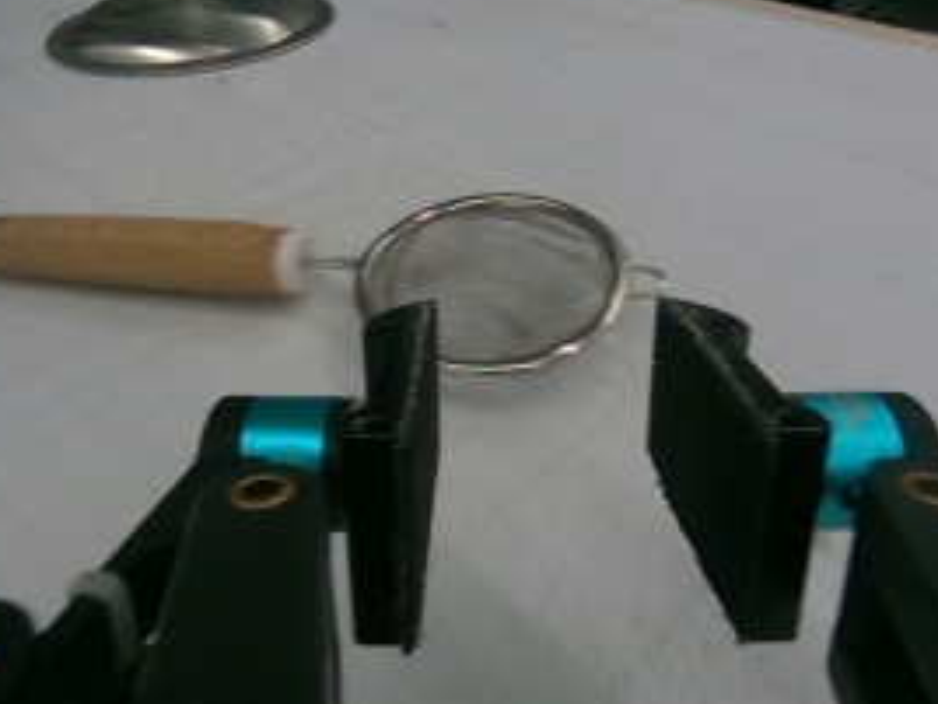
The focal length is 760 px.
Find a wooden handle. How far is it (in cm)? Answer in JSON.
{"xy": [138, 253], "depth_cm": 20.8}
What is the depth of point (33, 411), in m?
0.184
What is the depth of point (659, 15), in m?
0.405
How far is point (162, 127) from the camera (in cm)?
30.9
